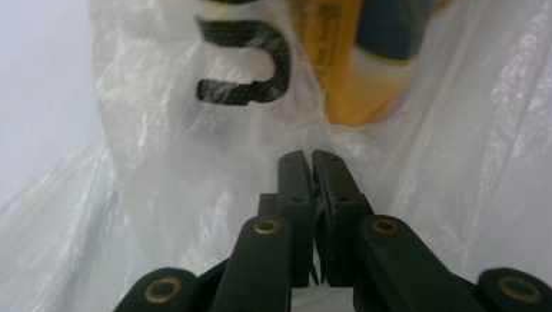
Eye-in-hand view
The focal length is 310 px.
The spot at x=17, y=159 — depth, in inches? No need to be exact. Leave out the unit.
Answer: 5
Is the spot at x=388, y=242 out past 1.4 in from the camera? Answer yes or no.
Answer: Yes
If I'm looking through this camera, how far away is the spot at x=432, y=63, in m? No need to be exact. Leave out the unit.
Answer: 0.12
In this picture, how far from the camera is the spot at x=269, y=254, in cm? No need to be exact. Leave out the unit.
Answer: 6
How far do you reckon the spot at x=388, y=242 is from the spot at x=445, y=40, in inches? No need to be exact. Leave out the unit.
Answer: 4
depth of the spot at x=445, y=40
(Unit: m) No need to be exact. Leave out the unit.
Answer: 0.12
